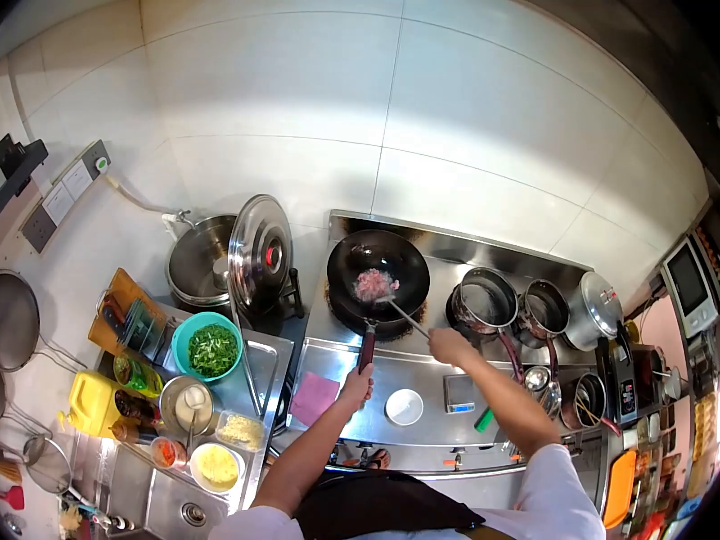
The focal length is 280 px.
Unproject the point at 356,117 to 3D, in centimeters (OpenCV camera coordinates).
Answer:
(-0.6, -49.4, 80.3)

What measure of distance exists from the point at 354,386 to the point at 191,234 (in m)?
0.83

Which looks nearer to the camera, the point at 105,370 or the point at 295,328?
the point at 105,370

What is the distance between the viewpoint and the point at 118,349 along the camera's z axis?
1.698 ft

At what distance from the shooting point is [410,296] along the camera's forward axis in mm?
857

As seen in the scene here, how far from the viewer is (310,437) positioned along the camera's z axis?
0.45 metres

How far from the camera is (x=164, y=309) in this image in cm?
77.1

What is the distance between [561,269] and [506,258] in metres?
0.34

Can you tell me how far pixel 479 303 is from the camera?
97.6cm

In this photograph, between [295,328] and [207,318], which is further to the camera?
[295,328]

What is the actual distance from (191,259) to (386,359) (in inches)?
32.94

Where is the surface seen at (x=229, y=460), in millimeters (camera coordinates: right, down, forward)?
(-367, 549, 587)

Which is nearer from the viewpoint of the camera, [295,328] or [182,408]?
[182,408]

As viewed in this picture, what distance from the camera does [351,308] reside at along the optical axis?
88.0 cm

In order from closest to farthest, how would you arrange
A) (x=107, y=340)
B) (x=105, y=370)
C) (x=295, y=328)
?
(x=107, y=340), (x=105, y=370), (x=295, y=328)

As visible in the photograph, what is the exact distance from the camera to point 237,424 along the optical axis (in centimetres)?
64.5

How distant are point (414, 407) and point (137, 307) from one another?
87.1 centimetres

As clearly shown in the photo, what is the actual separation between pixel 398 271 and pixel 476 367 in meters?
0.50

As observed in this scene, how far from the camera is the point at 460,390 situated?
0.80m

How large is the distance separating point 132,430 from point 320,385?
0.59 metres

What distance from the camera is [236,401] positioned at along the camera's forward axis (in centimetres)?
70.0

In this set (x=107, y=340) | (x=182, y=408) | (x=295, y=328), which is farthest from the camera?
(x=295, y=328)

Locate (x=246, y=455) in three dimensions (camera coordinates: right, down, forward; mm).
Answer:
(-317, 532, 614)
